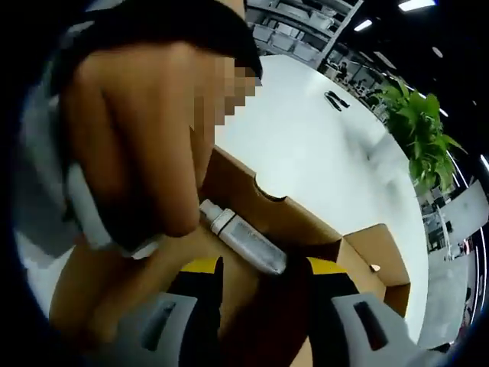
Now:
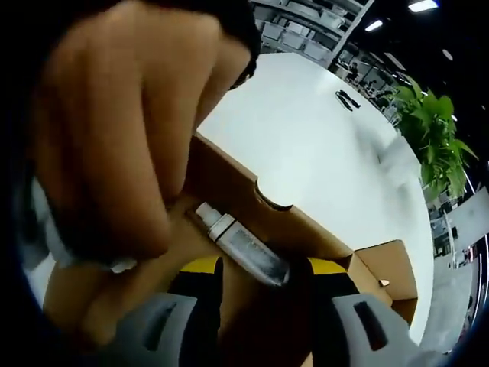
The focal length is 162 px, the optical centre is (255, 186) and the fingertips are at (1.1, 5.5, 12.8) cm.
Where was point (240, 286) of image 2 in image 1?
[240, 277]
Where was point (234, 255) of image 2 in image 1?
[234, 246]
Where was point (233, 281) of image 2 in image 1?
[234, 271]
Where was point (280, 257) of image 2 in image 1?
[278, 247]
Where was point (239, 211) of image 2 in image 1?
[239, 205]
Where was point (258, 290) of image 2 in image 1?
[258, 281]
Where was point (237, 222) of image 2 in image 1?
[237, 215]
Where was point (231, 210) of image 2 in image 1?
[231, 205]
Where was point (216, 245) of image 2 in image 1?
[218, 237]
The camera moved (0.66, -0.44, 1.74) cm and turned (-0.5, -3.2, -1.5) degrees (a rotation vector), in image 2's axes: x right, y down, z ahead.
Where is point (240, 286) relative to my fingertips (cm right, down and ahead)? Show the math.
Match in image 1: (240, 277)
Lens distortion: too large to triangulate
Depth by eye ~ 13.6 cm
Right of the camera ~ -1.5 cm
Down from the camera ~ 9.8 cm
From the fingertips = (right, down, depth) - fingertips = (-1.5, 9.8, 13.6) - (1.1, 5.5, 12.8) = (-2.6, 4.3, 0.8) cm
Between the fingers? no
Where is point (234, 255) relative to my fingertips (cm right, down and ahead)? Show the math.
Match in image 1: (234, 246)
Lens distortion: too large to triangulate
Depth by eye ~ 13.6 cm
Right of the camera ~ -1.9 cm
Down from the camera ~ 6.3 cm
From the fingertips = (right, down, depth) - fingertips = (-1.9, 6.3, 13.6) - (1.1, 5.5, 12.8) = (-3.0, 0.8, 0.8) cm
Between the fingers? maybe
